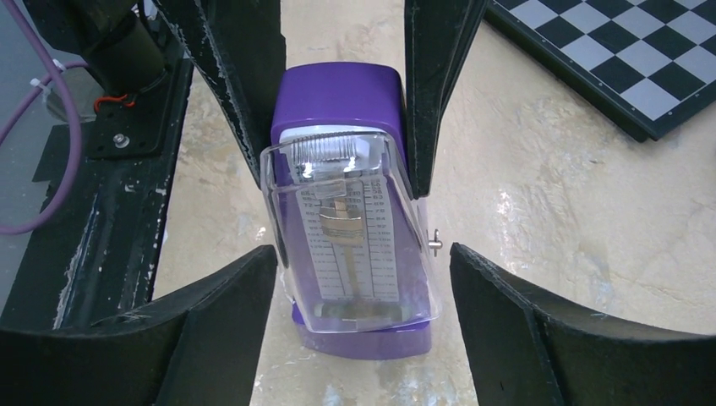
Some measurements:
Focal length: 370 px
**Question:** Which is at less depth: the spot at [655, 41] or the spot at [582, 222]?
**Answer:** The spot at [582, 222].

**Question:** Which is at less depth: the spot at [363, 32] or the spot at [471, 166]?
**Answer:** The spot at [471, 166].

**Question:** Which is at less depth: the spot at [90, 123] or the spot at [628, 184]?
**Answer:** The spot at [628, 184].

